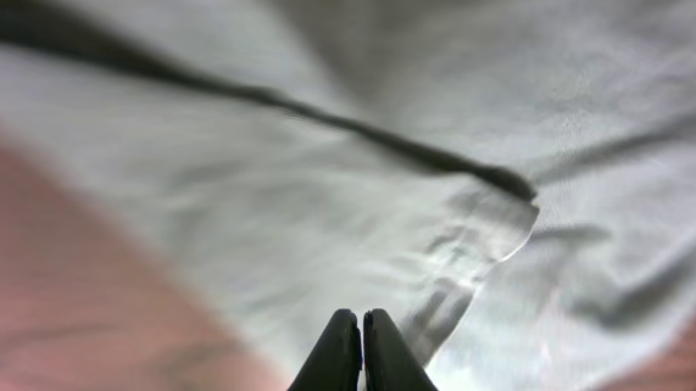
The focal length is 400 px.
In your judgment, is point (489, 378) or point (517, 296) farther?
point (489, 378)

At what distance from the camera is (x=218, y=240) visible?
0.499 feet

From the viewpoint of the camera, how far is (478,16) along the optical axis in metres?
0.106

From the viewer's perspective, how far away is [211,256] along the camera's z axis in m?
0.157

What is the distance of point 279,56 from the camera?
0.114m

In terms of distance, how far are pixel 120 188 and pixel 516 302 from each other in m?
0.154

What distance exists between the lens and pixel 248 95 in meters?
0.121

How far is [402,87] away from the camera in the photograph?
0.384 ft

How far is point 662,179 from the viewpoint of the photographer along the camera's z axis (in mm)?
125

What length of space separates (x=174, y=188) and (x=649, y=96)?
0.155 m

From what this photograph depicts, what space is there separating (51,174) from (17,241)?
40mm

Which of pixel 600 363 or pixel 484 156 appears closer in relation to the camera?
pixel 484 156

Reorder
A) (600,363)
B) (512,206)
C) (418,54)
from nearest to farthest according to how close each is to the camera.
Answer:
(418,54), (512,206), (600,363)

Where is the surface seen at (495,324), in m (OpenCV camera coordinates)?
(0.062, 0.054, 0.163)

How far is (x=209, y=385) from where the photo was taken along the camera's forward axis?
0.676ft

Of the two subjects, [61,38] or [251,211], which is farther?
[251,211]

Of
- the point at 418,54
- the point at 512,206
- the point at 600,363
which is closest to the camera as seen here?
the point at 418,54

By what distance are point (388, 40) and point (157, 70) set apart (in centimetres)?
6.8

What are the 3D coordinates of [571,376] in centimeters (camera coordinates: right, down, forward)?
(10.0, 8.2, 17.4)

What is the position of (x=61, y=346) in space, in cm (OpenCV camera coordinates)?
(-13.7, 7.2, 19.3)

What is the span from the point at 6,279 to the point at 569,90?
0.742ft

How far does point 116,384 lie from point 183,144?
15.3cm

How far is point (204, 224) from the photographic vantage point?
0.148m
